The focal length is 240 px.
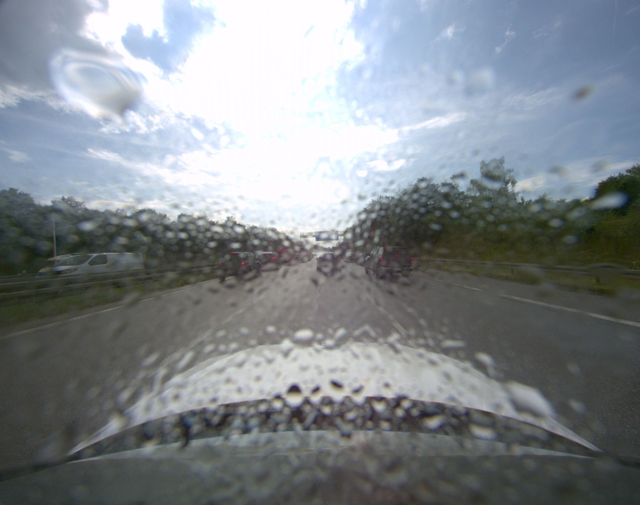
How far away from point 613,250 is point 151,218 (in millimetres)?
91396

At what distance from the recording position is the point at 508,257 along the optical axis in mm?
20376

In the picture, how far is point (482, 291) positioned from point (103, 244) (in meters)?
82.0

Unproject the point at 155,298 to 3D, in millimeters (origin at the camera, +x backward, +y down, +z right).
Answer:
(-8389, 1650, -5927)

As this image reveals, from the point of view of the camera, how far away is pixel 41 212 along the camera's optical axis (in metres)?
49.3

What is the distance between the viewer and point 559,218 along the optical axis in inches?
754

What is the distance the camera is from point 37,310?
5946 mm

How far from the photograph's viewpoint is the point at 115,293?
27.0 ft

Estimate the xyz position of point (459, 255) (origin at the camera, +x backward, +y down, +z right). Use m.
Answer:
(-27.46, 0.53, 15.49)

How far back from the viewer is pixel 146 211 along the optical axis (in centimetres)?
7306

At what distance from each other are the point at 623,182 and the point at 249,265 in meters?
78.3

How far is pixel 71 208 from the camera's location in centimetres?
5775

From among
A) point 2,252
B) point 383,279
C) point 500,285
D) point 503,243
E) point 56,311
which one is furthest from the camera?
point 2,252

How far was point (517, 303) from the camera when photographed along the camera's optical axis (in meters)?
6.57

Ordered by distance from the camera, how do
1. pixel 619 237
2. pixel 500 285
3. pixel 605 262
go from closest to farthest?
pixel 500 285 < pixel 605 262 < pixel 619 237

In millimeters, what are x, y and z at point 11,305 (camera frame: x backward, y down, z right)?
(-5626, 1263, -7350)

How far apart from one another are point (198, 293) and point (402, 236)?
39549 mm

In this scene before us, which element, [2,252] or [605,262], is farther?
[2,252]

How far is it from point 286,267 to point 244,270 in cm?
1149

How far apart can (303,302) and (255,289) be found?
3.43m

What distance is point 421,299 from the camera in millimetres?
7448

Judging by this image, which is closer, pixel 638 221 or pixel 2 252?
pixel 638 221

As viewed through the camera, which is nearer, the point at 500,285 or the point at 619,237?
the point at 500,285
